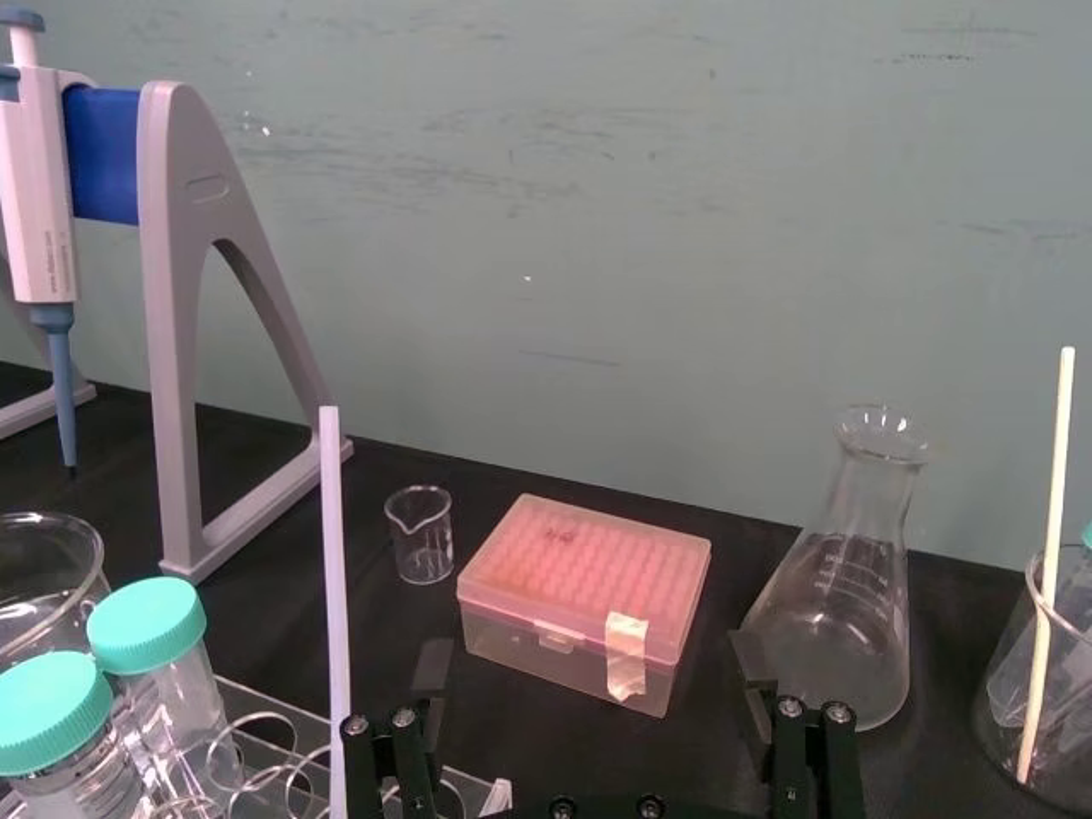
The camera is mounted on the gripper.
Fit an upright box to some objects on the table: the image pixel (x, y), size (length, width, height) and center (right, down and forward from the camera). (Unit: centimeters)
glass erlenmeyer flask: [831, 620]; [6.2, 5.7, 14.8]; [14.0, 8.3, 30.7] cm
pink pipette tip box: [601, 604]; [11.3, 8.1, 5.4]; [2.3, 10.5, 36.3] cm

